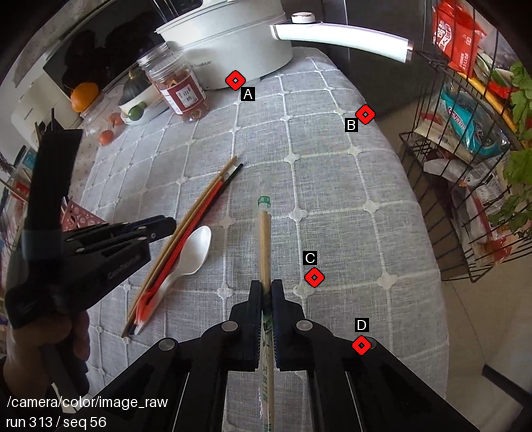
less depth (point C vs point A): Point C
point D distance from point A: 15 inches
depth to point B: 8 inches
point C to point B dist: 9 inches
